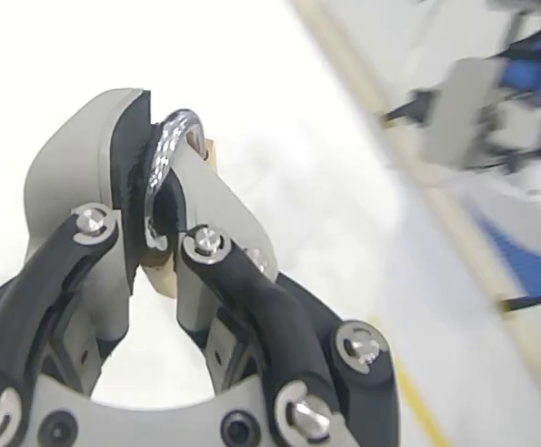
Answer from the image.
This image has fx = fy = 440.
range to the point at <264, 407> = 7.0 cm
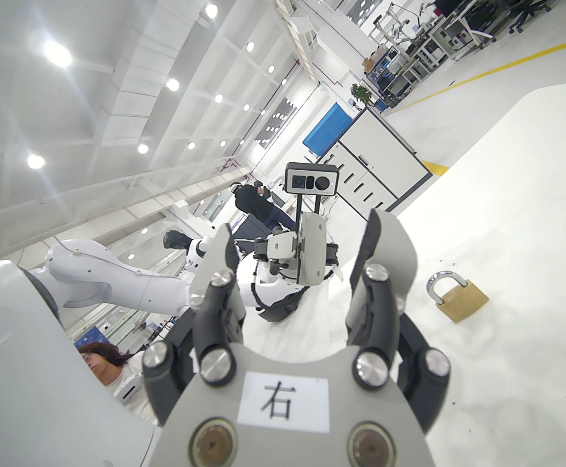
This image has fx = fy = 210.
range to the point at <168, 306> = 45.1 cm
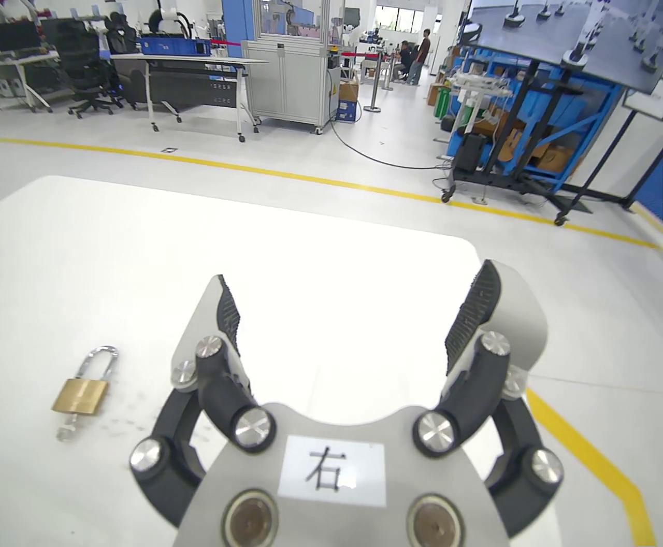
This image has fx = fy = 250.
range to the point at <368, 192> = 213.4 cm
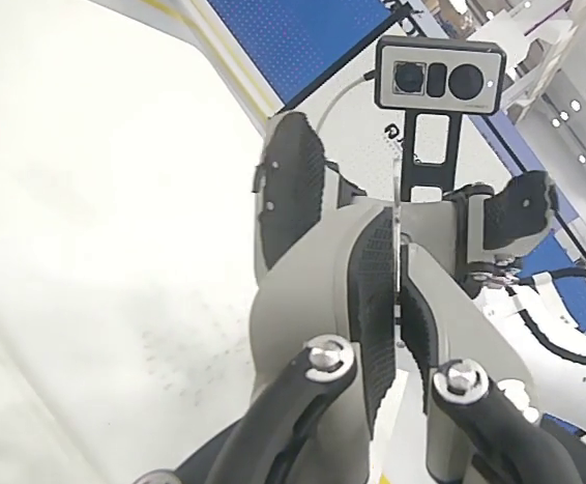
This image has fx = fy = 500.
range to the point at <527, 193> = 18.0 cm
